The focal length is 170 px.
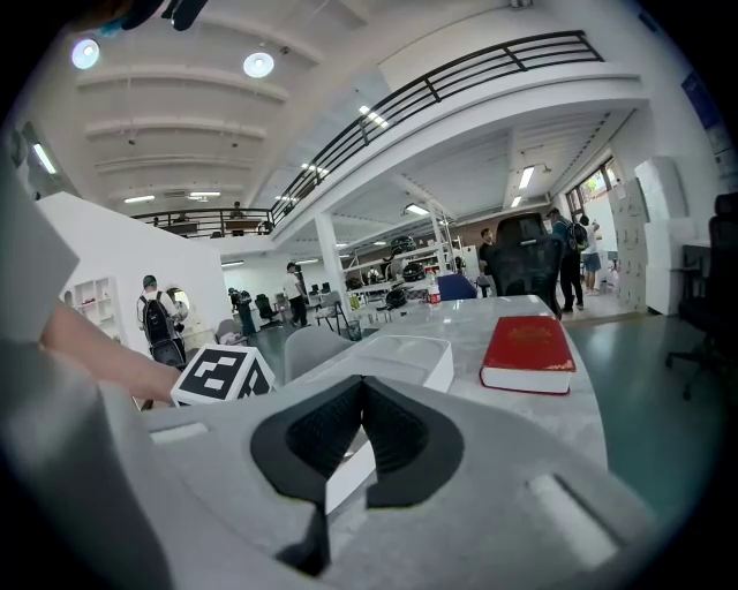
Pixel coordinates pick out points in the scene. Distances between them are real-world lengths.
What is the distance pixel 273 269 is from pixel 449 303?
18.122 ft

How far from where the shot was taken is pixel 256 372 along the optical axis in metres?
0.144

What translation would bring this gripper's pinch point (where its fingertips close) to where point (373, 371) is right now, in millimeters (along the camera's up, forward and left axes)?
(-94, 202, -20)

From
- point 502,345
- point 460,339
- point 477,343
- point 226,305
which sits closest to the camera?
point 502,345

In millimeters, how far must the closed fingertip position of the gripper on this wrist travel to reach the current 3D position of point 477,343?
476

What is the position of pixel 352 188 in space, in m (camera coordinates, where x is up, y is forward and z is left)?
(1.657, 2.517, 0.214)

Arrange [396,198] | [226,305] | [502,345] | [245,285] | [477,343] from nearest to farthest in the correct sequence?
[502,345], [477,343], [226,305], [396,198], [245,285]

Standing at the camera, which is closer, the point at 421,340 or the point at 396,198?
the point at 421,340

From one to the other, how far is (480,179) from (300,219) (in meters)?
4.040

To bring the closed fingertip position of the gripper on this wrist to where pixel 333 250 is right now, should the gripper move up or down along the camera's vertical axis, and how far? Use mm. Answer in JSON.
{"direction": "up", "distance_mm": 850}

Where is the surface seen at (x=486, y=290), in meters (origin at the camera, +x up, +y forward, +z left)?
(0.015, 1.235, -0.961)

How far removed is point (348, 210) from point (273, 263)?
3071 millimetres

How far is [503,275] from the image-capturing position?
36.54 inches

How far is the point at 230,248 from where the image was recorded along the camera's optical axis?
12.785 ft

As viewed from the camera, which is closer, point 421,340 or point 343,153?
point 421,340

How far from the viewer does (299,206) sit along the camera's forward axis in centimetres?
335.2

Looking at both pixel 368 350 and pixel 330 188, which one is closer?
pixel 368 350

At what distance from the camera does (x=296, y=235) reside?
4.170 meters

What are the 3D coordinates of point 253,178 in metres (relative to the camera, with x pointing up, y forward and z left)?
(4.174, 5.003, 4.086)

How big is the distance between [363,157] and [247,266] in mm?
4564

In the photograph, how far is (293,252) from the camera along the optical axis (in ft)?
16.954

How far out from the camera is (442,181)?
3.086m

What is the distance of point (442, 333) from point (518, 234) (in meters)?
0.802

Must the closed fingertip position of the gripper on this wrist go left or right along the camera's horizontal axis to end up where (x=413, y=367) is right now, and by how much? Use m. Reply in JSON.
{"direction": "right", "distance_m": 0.092}

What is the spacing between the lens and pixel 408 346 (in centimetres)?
36.9

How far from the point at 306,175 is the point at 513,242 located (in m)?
4.641

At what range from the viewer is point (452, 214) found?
4.979 meters
